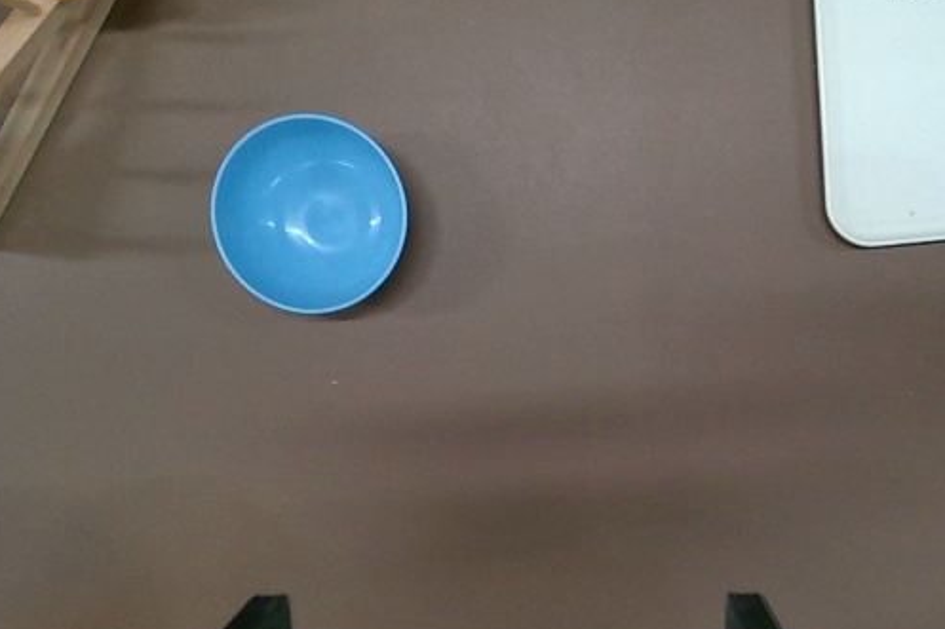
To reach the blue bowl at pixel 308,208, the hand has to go left.
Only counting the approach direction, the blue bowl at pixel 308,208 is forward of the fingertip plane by 38.4 centimetres.
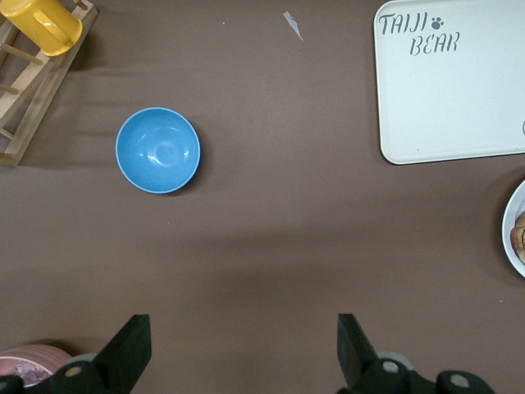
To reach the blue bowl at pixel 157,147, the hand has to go left.
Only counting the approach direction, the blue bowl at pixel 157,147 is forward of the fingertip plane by 38.4 centimetres.
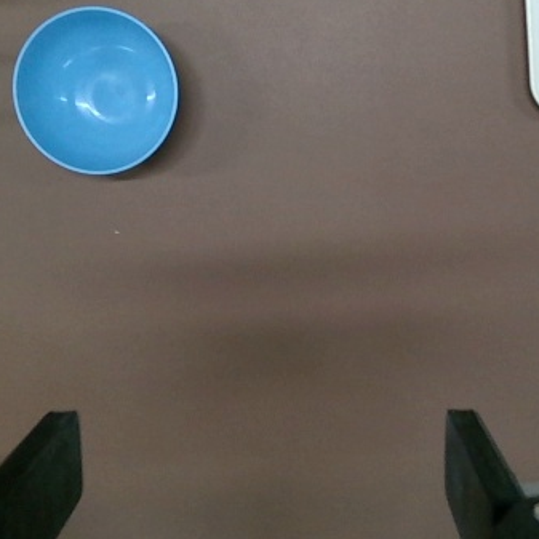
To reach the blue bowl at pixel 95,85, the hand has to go left.
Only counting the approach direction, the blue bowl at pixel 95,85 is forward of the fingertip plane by 38.4 centimetres.
